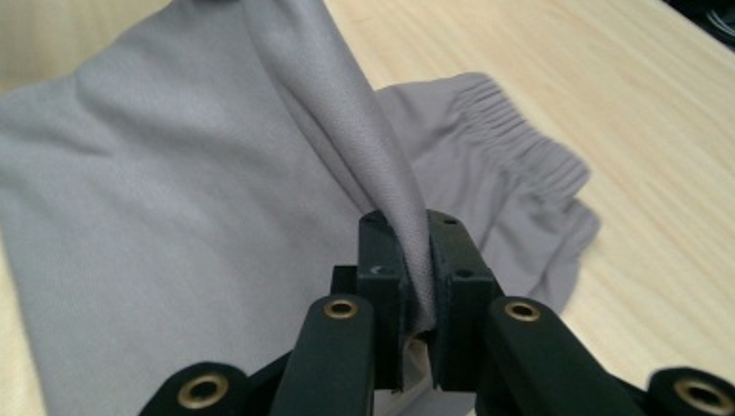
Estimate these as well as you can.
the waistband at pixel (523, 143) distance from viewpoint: 25.3 cm
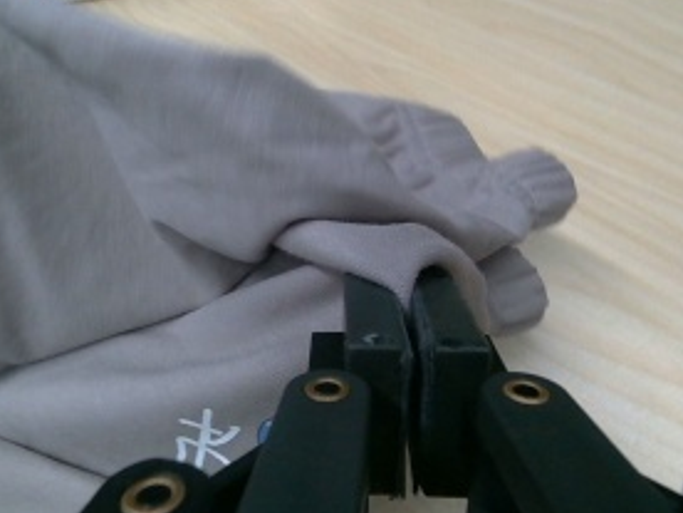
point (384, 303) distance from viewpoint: 9.2 cm
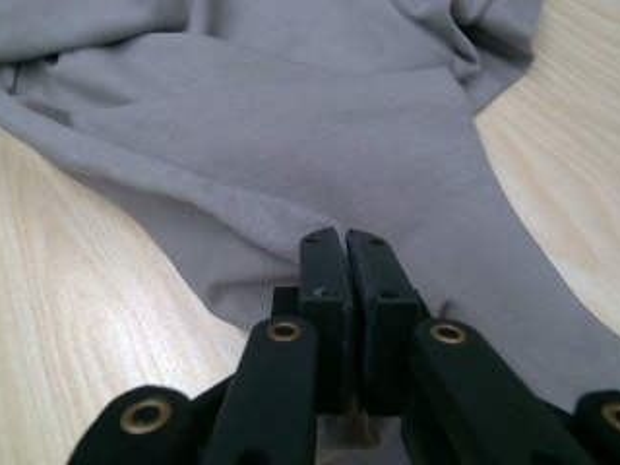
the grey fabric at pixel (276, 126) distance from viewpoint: 17.9 cm
